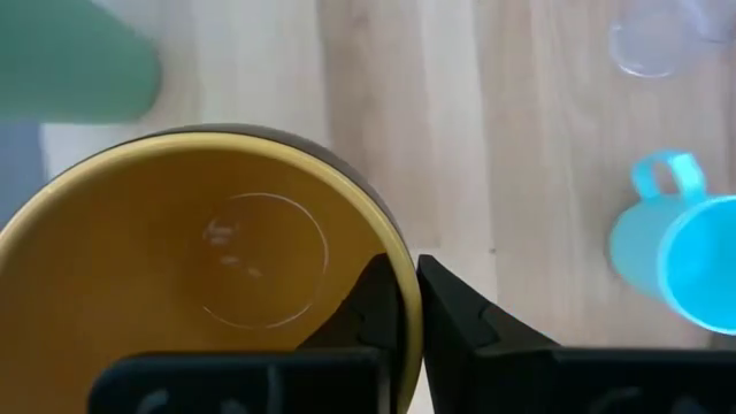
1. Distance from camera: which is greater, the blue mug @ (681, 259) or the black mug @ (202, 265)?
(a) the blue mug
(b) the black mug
a
